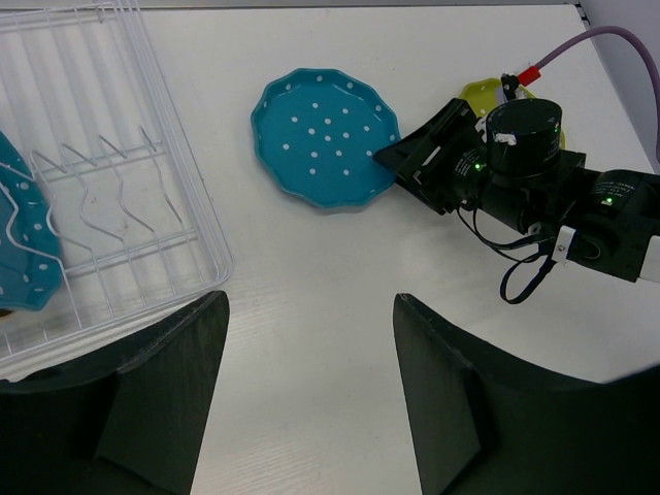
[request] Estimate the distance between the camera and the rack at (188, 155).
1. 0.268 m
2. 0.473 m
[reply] 2
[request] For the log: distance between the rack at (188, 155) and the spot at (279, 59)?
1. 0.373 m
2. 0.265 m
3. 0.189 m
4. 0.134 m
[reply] 3
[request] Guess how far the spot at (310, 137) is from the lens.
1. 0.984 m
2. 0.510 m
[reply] 2
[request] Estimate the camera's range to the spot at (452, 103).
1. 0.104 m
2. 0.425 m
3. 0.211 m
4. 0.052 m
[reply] 2
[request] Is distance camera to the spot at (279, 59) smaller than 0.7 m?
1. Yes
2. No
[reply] 1
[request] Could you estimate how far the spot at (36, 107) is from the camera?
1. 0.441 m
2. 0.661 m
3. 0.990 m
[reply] 1
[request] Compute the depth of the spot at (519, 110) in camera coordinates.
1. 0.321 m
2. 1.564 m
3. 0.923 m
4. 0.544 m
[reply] 1
